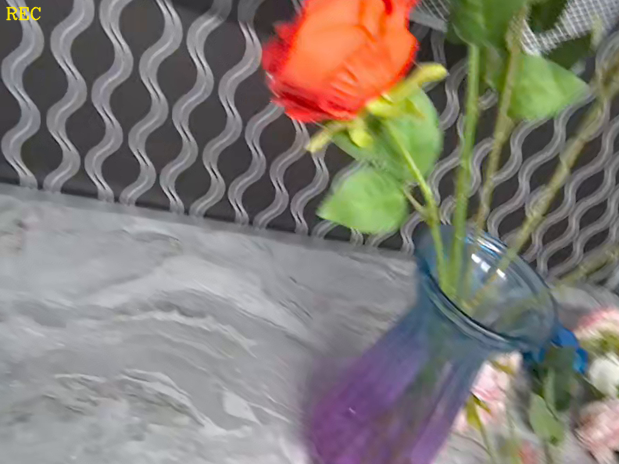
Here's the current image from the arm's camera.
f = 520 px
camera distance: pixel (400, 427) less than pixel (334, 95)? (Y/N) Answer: N
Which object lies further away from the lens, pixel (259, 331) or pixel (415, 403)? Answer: Probably pixel (259, 331).
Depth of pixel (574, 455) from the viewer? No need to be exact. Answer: It's 56 cm away.
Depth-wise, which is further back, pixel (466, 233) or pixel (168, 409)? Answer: I think pixel (168, 409).
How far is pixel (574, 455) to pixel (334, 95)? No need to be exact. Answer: Somewhere around 51 cm.
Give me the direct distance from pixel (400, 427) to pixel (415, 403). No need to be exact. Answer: Estimated: 3 cm.
